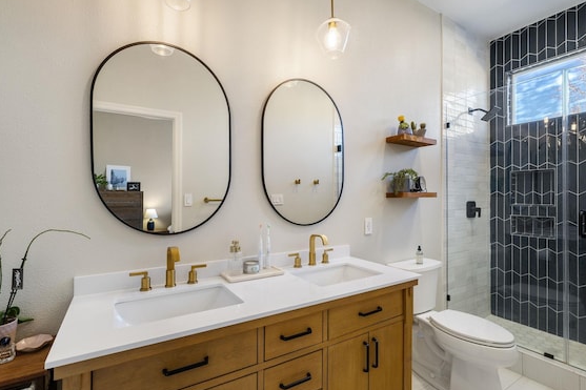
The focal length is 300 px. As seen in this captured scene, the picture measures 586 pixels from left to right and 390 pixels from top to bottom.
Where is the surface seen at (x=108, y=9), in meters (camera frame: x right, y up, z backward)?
(-0.82, 0.83, -1.35)

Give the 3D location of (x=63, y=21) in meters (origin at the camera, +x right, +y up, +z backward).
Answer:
(-0.96, 0.73, -1.26)

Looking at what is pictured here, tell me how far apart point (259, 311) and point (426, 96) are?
2.30 meters

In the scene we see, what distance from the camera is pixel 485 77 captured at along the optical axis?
10.1 feet

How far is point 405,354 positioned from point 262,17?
2.01 meters

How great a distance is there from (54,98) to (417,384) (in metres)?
2.65

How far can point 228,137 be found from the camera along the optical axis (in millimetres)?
1620

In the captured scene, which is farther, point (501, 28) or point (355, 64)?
point (501, 28)

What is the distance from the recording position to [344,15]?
6.85 ft

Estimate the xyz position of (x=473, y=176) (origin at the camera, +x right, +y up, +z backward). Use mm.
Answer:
(1700, 177, -2834)

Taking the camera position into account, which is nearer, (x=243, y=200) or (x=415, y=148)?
(x=243, y=200)

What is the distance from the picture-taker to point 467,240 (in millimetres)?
2778

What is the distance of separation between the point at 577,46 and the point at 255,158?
2.89 meters

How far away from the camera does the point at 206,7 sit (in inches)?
62.0

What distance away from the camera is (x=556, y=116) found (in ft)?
7.93

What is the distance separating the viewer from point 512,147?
2.71 metres

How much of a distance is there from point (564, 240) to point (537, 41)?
5.93ft

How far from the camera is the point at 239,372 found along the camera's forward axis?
41.1 inches

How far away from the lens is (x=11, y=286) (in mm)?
1166

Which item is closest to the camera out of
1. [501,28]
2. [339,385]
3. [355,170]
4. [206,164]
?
[339,385]

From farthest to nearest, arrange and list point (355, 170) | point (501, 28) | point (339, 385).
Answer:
point (501, 28), point (355, 170), point (339, 385)

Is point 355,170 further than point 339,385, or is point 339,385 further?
point 355,170

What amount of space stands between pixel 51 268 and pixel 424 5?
10.2ft
